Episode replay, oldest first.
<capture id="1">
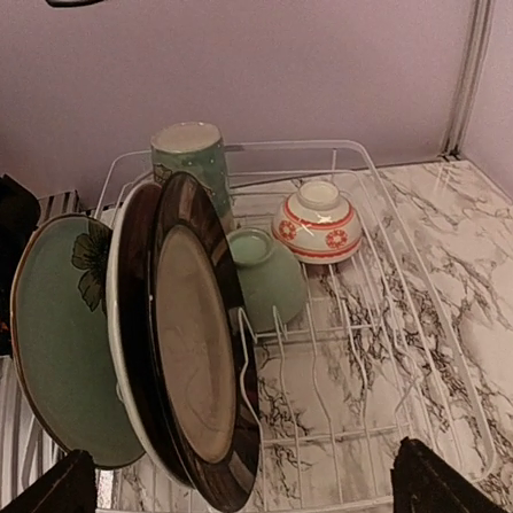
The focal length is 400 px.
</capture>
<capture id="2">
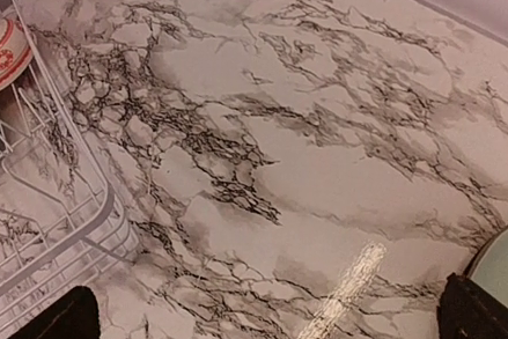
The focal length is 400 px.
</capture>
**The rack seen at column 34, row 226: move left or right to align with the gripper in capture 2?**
Right

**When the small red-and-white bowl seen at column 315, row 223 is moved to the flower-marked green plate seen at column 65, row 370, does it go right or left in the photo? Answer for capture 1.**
Left

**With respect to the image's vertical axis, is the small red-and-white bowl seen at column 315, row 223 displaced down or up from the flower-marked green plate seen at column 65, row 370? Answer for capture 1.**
Up

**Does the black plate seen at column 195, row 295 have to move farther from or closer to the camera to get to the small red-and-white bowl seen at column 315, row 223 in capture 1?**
Farther

